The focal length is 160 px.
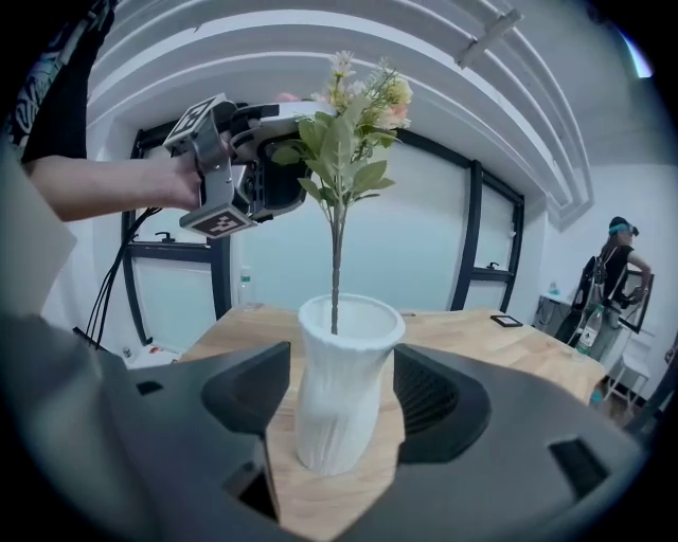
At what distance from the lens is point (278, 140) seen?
0.13 metres

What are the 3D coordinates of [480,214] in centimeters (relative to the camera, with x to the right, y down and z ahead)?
(107.6, -39.4, 95.4)

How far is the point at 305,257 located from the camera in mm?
931

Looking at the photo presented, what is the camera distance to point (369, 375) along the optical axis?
0.09 metres

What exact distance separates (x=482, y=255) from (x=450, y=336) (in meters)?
1.19

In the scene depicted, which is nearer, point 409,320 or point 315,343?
point 315,343

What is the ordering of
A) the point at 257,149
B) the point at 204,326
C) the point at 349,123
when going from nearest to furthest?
the point at 349,123
the point at 257,149
the point at 204,326

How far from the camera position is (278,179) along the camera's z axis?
0.538 feet

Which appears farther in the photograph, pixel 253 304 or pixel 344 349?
pixel 253 304

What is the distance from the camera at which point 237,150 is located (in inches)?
4.93

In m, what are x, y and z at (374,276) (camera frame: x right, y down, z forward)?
(0.227, 0.071, 1.020)

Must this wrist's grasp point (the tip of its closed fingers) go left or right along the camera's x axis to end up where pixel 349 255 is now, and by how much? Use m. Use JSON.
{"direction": "right", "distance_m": 0.065}

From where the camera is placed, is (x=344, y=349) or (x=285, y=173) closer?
(x=344, y=349)

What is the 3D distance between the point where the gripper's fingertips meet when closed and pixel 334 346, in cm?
2.7

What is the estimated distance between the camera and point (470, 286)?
1185 mm

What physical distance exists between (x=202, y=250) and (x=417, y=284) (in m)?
1.42

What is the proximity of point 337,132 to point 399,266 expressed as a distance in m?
1.01

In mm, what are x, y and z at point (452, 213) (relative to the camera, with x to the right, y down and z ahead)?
(860, -399, 1032)

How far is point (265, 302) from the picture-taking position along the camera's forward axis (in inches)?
37.03

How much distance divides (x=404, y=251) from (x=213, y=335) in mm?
1070

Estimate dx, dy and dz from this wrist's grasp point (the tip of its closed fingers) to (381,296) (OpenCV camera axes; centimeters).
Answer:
(29.5, 15.9, 94.9)

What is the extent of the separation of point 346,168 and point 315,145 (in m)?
0.04

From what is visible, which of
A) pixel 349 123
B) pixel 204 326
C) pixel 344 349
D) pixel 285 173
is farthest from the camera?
pixel 204 326

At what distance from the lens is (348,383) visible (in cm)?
8.5

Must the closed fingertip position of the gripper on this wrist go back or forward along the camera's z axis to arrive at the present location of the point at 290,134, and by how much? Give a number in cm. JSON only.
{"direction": "forward", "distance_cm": 2.2}

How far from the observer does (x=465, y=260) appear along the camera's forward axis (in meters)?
1.05

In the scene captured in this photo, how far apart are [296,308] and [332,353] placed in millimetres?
961
